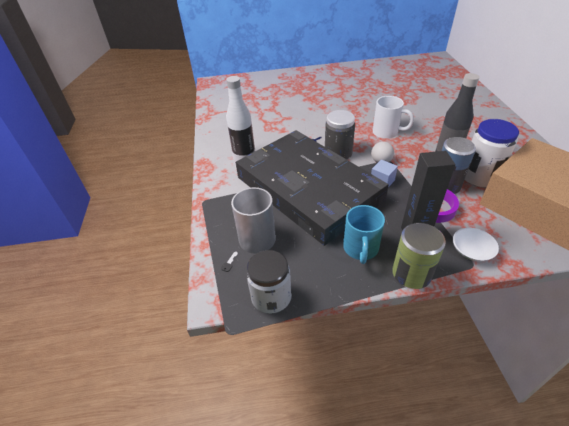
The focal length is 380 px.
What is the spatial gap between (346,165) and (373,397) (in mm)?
893

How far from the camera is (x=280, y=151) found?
0.95 meters

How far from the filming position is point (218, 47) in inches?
52.26

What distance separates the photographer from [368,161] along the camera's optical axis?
1.00 m

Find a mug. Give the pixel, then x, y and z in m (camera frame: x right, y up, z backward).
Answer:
[254,225], at (-0.057, -0.024, -0.733)

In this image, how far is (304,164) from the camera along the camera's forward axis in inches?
35.96

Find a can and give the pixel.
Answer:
(418,255)

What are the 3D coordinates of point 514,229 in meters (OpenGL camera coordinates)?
(0.489, -0.036, -0.808)

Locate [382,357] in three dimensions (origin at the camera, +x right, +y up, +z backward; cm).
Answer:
(36.9, -54.6, -143.5)

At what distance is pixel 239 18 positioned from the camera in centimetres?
127.1

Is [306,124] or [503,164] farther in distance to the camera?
[306,124]

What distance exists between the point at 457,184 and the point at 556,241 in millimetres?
221

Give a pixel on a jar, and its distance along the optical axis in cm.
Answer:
[491, 150], 82.9 cm

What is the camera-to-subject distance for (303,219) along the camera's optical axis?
81.2 cm

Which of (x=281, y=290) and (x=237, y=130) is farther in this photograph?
(x=237, y=130)

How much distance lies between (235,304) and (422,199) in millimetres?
400

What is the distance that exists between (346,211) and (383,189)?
0.12 m

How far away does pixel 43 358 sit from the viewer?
1.49 m

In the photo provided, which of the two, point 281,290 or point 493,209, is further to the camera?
point 493,209

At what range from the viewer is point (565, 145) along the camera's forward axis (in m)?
0.96
